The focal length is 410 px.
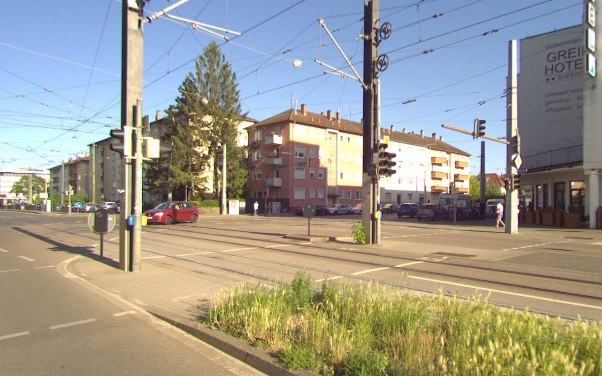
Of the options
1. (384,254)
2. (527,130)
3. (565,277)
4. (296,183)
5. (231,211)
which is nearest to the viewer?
(565,277)

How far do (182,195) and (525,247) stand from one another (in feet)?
167

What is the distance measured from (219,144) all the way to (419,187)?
131 ft

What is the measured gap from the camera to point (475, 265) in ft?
31.1

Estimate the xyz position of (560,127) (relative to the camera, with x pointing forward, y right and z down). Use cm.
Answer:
(3358, 2190, -496)

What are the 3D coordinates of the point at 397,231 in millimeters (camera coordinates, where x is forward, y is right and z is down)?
(22092, 5270, 2323)

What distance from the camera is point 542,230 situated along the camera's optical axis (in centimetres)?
2286

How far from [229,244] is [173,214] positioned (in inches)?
523

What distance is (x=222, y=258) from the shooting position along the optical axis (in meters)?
10.8

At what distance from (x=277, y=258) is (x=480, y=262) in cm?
513

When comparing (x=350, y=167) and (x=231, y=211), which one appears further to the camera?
(x=350, y=167)

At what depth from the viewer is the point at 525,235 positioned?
20.8 metres

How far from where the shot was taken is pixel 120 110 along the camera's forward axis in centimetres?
901

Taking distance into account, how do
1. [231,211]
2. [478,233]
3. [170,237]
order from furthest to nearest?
[231,211] → [478,233] → [170,237]

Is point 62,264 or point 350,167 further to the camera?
point 350,167

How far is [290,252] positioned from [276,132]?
149ft

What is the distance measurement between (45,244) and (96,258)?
605 cm

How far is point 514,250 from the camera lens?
44.3 ft

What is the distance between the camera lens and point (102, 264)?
9918 millimetres

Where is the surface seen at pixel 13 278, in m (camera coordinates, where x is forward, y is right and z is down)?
(8.08, -5.41, 1.67)

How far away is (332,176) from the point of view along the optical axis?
199ft

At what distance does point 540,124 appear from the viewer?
34.6 meters

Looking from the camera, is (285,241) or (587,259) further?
(285,241)
